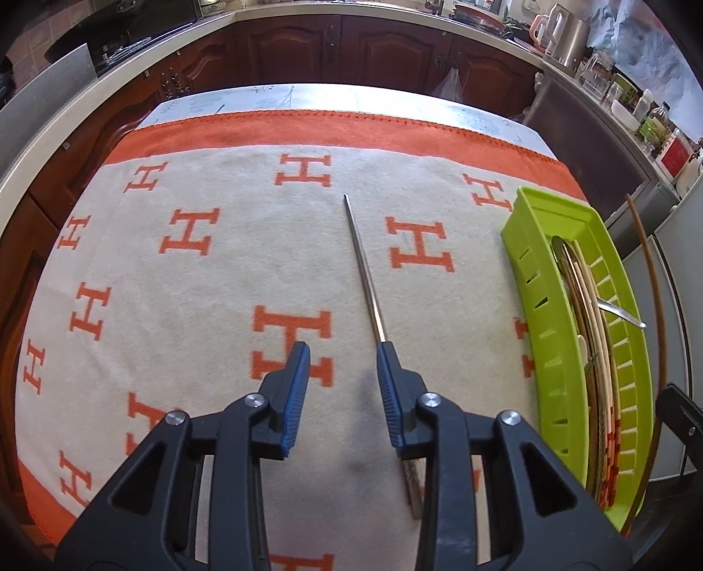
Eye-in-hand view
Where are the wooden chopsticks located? In the green plastic basket
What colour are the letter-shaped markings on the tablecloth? Orange-red
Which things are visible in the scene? The scene shows a patterned cloth on a table, a thin metal rod, a basket of utensils, black gripper fingers, wooden cabinets and a kettle.
Estimate the camera's range to the spot at pixel x=238, y=403. No need to be exact. 76 millimeters
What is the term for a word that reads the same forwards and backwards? Such a word is called a palindrome.
